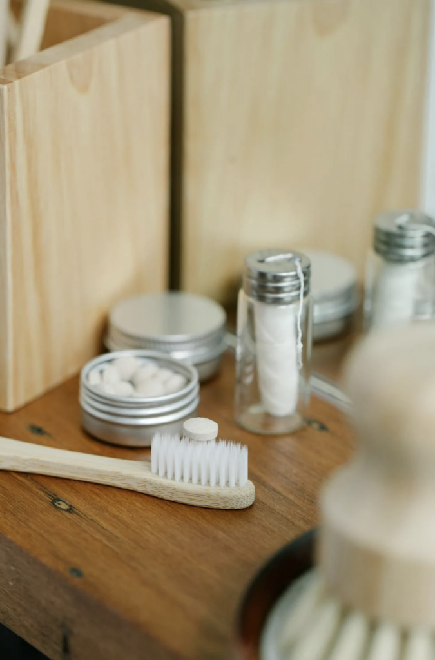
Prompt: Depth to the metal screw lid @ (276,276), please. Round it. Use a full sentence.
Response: Seen from the camera, the metal screw lid @ (276,276) lies at a depth of 0.42m.

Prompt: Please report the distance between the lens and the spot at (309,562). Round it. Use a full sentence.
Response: Seen from the camera, the spot at (309,562) lies at a depth of 0.34m.

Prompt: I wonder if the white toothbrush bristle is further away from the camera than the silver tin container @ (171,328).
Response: no

